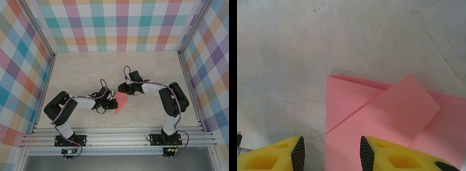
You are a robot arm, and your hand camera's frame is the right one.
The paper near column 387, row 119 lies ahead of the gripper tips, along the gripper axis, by 2.3 cm.
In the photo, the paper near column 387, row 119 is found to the right of the gripper.
